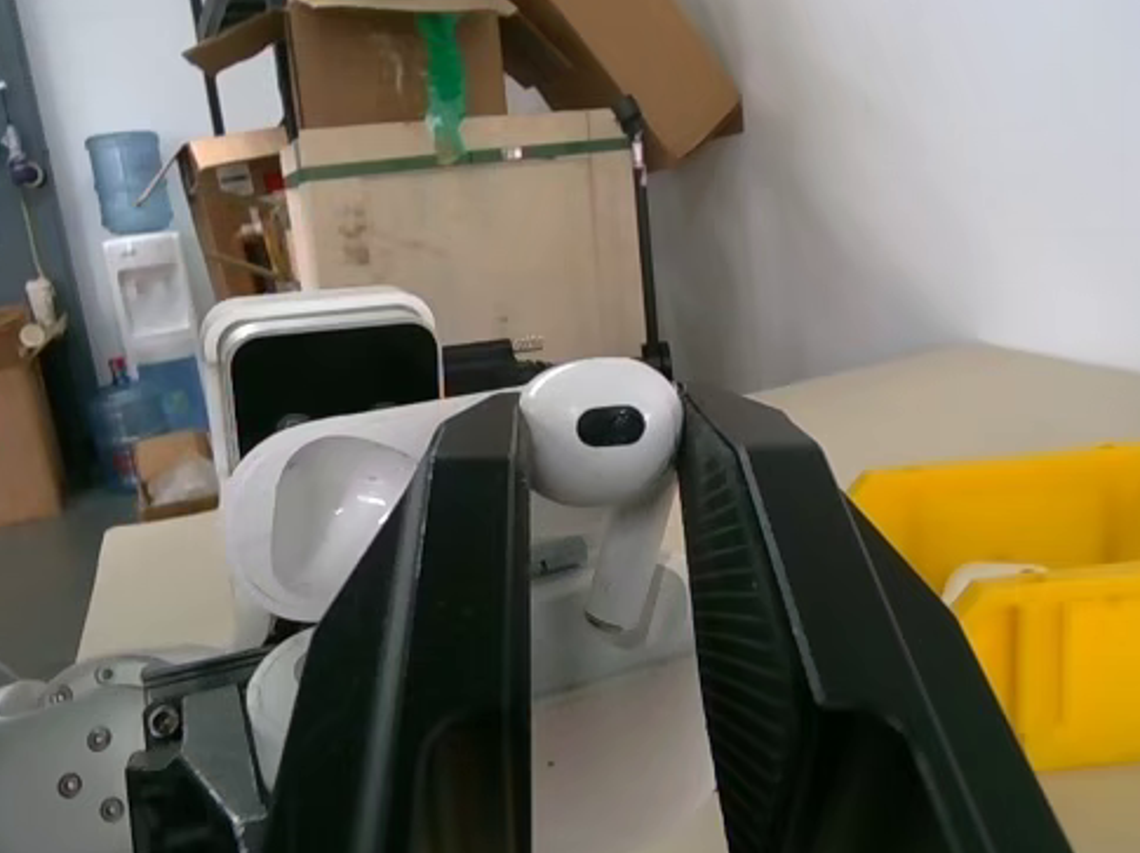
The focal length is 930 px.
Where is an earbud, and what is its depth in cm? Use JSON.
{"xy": [602, 417], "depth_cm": 9.6}
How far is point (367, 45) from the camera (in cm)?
107.5
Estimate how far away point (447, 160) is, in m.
1.08
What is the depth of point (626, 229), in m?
1.18
